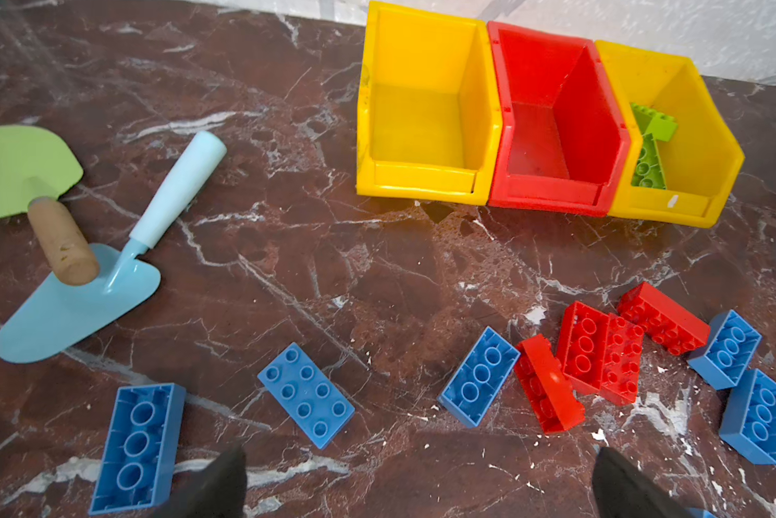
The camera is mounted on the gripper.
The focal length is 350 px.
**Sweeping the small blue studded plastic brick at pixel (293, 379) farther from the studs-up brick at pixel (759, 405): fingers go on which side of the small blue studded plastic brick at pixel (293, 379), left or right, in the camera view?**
Right.

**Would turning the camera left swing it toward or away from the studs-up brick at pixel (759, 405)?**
Away from.

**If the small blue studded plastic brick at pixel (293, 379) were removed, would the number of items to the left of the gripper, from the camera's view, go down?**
Yes.

